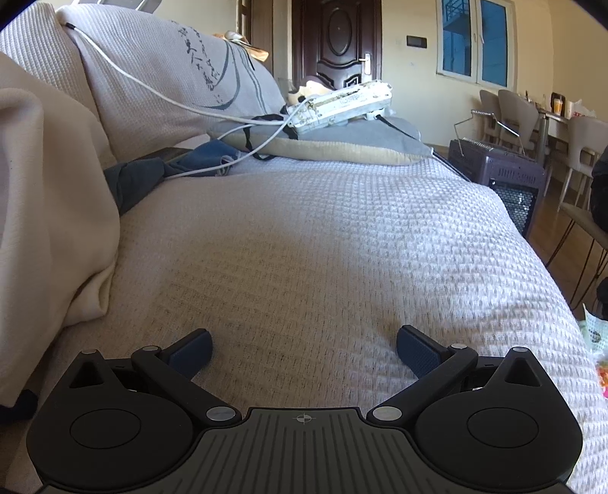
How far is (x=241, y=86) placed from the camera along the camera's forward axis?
35.92 inches

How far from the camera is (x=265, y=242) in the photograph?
20.2 centimetres

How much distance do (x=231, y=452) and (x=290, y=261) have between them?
0.144m

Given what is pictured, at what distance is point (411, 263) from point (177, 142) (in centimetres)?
56.0

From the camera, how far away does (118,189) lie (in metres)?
0.266

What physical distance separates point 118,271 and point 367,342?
0.186 metres

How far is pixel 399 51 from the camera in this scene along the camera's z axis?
2.342 m

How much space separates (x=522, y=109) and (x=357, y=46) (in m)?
1.949

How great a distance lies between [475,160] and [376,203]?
1.888 ft

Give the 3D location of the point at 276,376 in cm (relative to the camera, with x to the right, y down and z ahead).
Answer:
(-1.3, 5.0, 11.9)

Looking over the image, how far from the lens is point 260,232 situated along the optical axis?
0.213 metres

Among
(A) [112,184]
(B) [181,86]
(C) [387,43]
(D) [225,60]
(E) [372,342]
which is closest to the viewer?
(E) [372,342]

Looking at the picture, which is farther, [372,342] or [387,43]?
[387,43]

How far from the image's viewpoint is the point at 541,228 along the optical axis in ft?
3.839

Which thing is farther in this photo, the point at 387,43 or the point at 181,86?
the point at 387,43

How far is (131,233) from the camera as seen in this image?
0.757 feet

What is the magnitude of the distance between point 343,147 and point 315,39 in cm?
319.0

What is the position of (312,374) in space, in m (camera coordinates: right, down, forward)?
(0.003, 0.049, 0.118)

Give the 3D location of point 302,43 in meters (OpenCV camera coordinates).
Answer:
(-0.034, -2.520, 2.542)

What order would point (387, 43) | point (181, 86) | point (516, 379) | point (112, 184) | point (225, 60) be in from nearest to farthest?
point (516, 379)
point (112, 184)
point (181, 86)
point (225, 60)
point (387, 43)

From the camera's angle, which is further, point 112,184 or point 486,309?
point 112,184

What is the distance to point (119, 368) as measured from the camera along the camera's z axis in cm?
7.1

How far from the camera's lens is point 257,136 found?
421 mm
